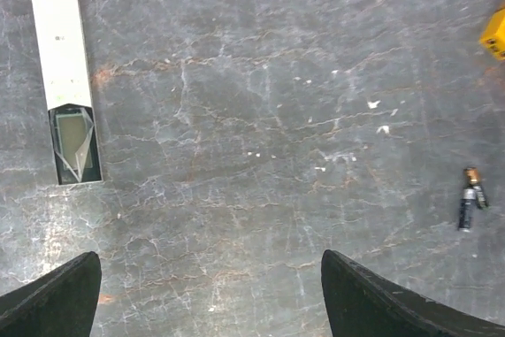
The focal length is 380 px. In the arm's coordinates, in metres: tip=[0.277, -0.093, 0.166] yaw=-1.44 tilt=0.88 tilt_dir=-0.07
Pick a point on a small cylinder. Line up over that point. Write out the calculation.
Small cylinder: pixel (467, 199)
Going straight down, the gripper lands at: (165, 233)
Offset right in the image ≈ 0.285 m
Offset up in the image ≈ 0.024 m
Image right, in the arm's axes = (cos(yaw), sin(yaw)) = (cos(-1.44), sin(-1.44)) = (0.130, -0.991)
Image up, in the arm's axes = (-sin(yaw), cos(yaw)) = (0.991, 0.130)
Move = offset right × image right + offset up × image up = 0.285 × (0.130, -0.991) + 0.024 × (0.991, 0.130) = (0.061, -0.279) m
New position = tip + move = (0.277, -0.093) + (0.061, -0.279) = (0.338, -0.372) m
Distance to move = √(0.061² + (-0.279)²) = 0.286 m
Lined up already (within 0.02 m)? 0.286 ≥ 0.02, so no
